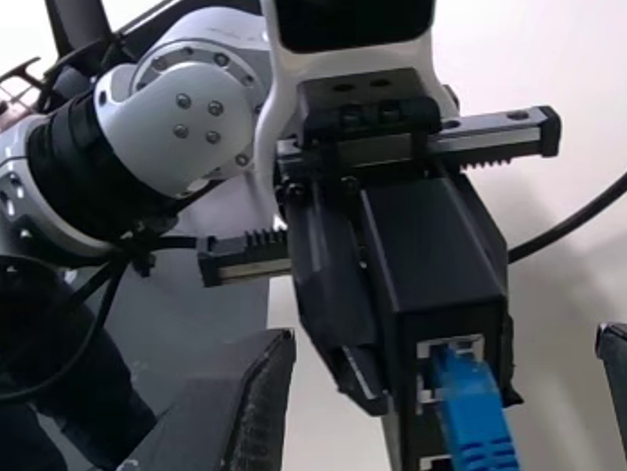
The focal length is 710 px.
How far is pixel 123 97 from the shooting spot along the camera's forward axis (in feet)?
0.89

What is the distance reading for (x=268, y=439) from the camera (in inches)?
3.26

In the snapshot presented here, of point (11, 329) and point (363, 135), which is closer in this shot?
point (363, 135)

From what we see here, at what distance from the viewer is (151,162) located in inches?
10.92

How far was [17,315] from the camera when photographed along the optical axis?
31.7 centimetres

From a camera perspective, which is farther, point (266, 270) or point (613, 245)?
point (613, 245)

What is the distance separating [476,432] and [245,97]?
0.622 ft

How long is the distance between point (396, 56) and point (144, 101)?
4.68 inches

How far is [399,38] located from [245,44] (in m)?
0.11

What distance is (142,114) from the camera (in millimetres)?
268

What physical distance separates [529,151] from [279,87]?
67 millimetres

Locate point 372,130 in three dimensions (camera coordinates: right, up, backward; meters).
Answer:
(0.015, 0.025, -0.172)

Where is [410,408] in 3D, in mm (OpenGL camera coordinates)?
(18, -32, -126)

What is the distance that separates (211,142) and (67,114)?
2.47 inches

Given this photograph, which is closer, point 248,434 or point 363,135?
point 248,434

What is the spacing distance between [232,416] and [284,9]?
0.11 meters

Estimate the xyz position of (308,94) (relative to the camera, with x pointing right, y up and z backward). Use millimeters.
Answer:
(-1, 35, -178)

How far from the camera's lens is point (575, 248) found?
0.29 m

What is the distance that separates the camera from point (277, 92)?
18.5 cm

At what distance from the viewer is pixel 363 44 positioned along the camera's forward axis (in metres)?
0.17

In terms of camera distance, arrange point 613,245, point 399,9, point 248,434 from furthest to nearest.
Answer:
1. point 613,245
2. point 399,9
3. point 248,434

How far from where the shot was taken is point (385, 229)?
14.3 cm

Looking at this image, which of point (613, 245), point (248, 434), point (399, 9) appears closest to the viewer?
point (248, 434)
